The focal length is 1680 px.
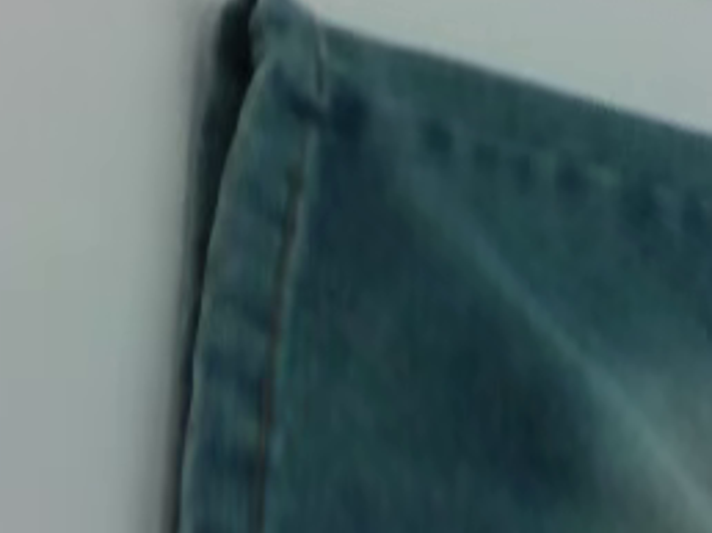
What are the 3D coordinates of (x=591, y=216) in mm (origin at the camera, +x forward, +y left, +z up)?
(368, -51, 11)

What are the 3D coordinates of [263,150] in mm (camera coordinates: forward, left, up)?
(332, 18, 23)

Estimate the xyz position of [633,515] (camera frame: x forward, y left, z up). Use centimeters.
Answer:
(32.1, -5.3, -4.8)

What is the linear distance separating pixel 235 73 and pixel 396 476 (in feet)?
0.305

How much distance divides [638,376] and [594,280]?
2.3 cm

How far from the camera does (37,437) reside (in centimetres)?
27.3

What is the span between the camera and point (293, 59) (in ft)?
1.138

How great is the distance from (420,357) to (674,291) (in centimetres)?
7.5

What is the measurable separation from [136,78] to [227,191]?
0.030m

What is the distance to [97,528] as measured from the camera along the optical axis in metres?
0.269

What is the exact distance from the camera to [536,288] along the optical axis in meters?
0.347

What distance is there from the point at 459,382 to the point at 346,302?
27 mm

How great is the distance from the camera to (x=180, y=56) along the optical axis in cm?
33.9

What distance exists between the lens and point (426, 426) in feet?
1.020

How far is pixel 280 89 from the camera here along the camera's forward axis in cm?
34.1

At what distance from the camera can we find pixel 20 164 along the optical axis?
30.4 cm

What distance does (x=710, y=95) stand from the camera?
0.424 meters
